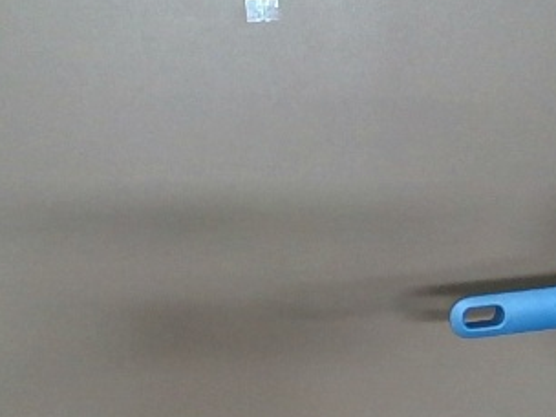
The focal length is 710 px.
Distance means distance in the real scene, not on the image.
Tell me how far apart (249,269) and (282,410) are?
12.5 cm

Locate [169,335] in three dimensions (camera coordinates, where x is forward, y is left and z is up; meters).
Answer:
(0.572, 0.088, -0.103)

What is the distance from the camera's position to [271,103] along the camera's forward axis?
53.9 centimetres

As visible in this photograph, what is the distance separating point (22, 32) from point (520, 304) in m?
0.40

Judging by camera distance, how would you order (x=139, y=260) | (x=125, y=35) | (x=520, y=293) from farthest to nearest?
1. (x=139, y=260)
2. (x=125, y=35)
3. (x=520, y=293)

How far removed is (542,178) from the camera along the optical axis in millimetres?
558

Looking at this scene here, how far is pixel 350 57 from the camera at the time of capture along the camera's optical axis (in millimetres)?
535

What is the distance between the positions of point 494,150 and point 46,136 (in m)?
0.34

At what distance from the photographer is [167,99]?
1.755 ft

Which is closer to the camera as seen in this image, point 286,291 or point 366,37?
point 366,37

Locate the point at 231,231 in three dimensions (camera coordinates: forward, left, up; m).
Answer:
(0.557, 0.037, -0.018)

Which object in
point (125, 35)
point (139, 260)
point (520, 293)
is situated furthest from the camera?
point (139, 260)

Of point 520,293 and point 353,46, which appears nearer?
point 520,293

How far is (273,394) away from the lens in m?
0.58

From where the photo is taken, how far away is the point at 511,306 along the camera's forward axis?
47.3 centimetres

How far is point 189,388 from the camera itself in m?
0.58

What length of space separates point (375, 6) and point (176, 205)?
0.699ft

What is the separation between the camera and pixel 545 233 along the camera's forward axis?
56.7cm

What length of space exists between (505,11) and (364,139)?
0.463ft

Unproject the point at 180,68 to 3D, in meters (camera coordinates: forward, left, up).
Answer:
(0.531, 0.073, 0.105)

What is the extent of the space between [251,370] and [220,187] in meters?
0.15

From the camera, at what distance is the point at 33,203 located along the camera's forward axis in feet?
1.79

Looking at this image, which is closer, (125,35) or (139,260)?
(125,35)
